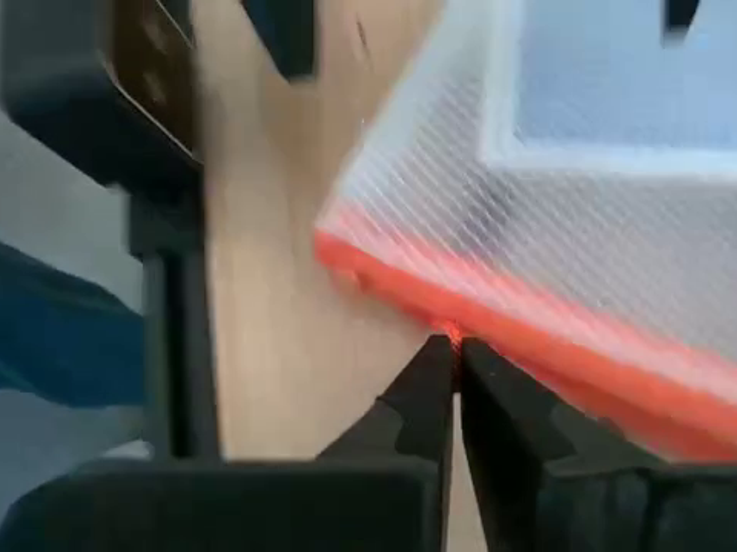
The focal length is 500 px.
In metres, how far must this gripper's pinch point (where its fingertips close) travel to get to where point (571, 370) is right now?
0.026

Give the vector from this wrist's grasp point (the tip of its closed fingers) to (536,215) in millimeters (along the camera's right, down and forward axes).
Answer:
(29, -36, 34)

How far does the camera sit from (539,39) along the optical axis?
160 mm

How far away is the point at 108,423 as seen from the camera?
88.0cm

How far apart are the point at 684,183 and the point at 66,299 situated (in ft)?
1.979

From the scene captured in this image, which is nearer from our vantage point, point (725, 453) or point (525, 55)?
point (725, 453)

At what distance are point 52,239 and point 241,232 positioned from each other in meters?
1.043

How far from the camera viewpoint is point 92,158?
0.135 m

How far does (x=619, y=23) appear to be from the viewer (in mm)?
159

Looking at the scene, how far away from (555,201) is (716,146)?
55 millimetres

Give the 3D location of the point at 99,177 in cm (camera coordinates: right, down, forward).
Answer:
(-7.4, -2.7, 14.4)

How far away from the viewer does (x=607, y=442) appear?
60 millimetres

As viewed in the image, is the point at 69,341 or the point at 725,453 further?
the point at 69,341

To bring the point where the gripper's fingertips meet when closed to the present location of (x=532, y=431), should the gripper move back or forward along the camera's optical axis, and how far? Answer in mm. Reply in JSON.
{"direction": "back", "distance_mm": 44}

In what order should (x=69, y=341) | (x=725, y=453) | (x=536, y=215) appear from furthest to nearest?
(x=69, y=341) → (x=536, y=215) → (x=725, y=453)

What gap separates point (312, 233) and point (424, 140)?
0.044m

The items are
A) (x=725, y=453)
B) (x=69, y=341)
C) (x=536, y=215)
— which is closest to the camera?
(x=725, y=453)

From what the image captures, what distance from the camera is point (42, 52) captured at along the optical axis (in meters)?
0.114

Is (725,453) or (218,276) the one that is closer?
(725,453)

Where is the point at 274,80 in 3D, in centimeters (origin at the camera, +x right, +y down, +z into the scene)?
(-3.1, -6.5, 16.8)

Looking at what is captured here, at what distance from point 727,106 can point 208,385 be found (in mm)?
179

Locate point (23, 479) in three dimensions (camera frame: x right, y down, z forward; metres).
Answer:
(-0.573, 0.340, 0.878)

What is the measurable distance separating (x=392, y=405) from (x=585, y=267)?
0.088m

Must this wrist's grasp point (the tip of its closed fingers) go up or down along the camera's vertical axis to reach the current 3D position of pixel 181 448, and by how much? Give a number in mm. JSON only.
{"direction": "down", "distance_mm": 29}

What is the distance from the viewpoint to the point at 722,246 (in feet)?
0.439

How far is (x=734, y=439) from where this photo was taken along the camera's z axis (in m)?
0.098

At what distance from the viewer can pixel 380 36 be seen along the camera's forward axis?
0.169m
